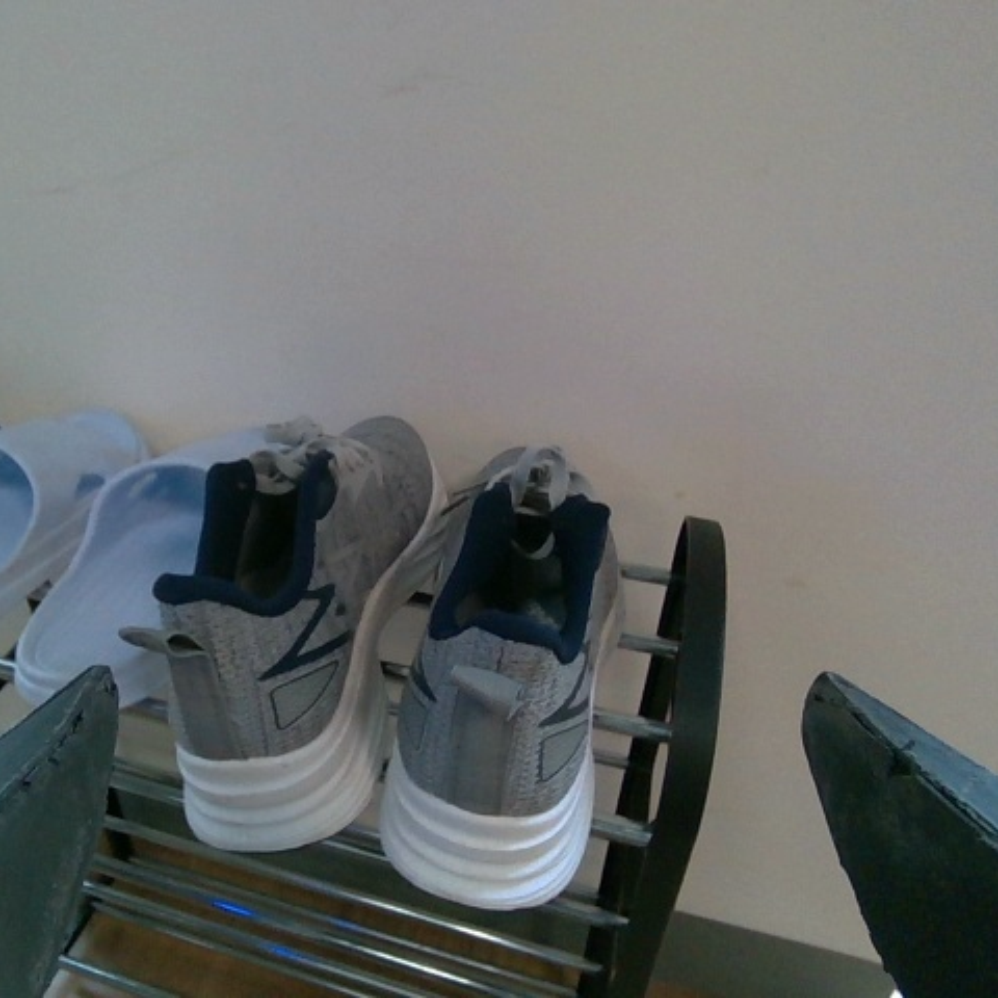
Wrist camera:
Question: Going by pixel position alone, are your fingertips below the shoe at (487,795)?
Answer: no

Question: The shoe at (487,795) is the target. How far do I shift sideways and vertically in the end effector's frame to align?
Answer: 2.4 centimetres to the right and 15.5 centimetres down

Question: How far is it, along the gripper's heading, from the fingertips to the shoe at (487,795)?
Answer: 11.9 centimetres

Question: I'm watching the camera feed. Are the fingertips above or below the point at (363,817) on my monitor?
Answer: above

